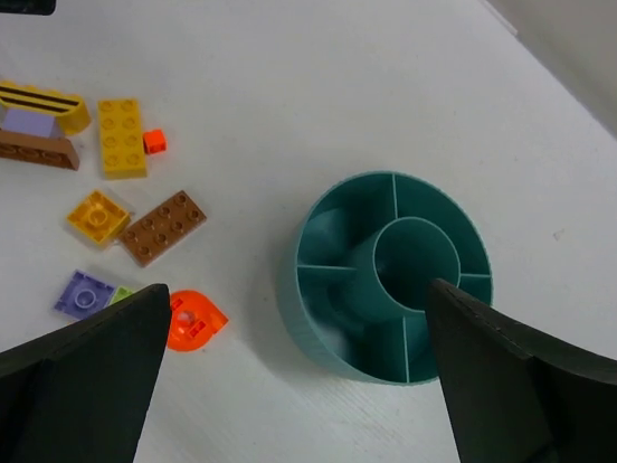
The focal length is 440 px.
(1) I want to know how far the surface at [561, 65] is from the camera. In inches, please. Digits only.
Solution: 22
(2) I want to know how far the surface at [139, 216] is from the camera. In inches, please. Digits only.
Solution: 14
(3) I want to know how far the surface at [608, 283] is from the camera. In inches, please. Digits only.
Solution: 19
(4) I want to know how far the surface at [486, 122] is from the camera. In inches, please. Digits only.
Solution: 19
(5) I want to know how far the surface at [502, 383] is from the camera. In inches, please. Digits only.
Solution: 3
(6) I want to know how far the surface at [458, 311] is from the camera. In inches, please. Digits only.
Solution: 5
